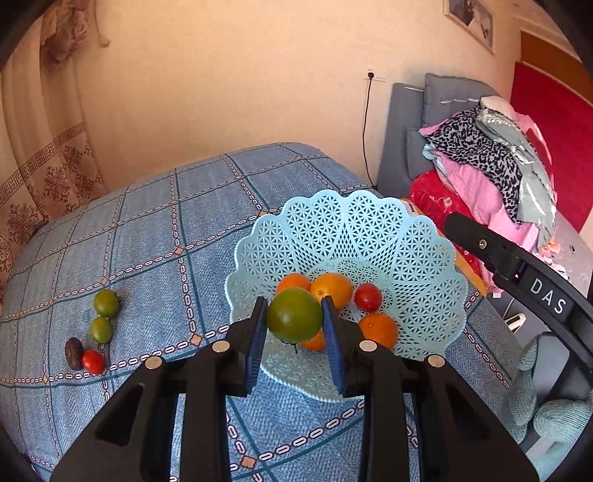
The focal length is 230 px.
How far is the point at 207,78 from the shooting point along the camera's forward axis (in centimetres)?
76.5

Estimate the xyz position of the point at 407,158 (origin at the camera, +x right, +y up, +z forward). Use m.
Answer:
(0.718, 0.551, 1.250)

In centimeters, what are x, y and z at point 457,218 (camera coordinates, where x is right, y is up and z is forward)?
(10.4, 1.7, 11.8)

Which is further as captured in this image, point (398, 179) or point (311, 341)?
point (398, 179)

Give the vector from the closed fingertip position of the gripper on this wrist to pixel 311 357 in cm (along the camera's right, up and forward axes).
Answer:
(1.5, -6.0, 4.6)

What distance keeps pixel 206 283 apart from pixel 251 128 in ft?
3.30

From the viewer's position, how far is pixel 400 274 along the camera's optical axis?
231mm

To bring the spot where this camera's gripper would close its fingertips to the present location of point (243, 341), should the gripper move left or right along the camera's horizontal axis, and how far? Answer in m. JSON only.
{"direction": "left", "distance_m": 0.019}

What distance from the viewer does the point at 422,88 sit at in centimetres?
106.0

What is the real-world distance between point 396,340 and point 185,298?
21.6 centimetres

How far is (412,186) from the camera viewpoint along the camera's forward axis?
1281mm

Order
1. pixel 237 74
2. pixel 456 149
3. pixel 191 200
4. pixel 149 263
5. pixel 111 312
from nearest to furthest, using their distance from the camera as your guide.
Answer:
pixel 111 312
pixel 149 263
pixel 191 200
pixel 237 74
pixel 456 149

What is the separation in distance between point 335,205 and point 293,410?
22.1cm

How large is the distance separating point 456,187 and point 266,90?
1.13m

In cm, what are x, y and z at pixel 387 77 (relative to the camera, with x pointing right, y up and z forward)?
(57.3, 103.4, 103.8)

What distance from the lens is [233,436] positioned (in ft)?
0.45

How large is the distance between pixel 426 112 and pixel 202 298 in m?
1.57

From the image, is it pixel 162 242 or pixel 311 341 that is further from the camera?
pixel 162 242

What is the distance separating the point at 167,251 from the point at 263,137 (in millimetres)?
984

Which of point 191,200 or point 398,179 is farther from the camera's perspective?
point 398,179

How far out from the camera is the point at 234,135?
1014 mm

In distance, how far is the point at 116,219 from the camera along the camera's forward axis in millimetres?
325

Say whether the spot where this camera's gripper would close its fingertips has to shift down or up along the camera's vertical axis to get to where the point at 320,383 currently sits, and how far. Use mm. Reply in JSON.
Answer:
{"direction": "down", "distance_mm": 64}

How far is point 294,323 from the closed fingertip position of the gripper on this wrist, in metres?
0.03

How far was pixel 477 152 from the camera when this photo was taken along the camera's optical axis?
85.5 centimetres

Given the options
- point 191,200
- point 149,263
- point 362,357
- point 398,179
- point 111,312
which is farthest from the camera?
point 398,179

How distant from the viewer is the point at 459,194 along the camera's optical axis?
1008mm
